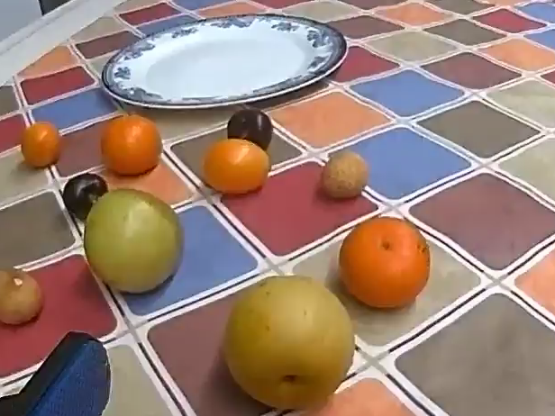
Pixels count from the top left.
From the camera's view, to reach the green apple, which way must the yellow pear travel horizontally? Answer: left
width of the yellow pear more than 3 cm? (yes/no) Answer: yes
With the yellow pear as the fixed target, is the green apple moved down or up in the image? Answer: down
